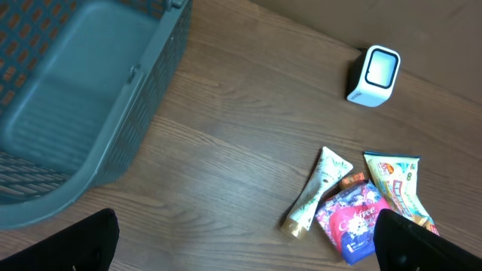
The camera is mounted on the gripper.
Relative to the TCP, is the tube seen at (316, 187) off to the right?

yes

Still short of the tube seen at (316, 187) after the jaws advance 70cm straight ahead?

no

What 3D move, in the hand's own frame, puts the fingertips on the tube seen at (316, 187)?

15.5cm to the right, 24.8cm down, 33.8cm forward

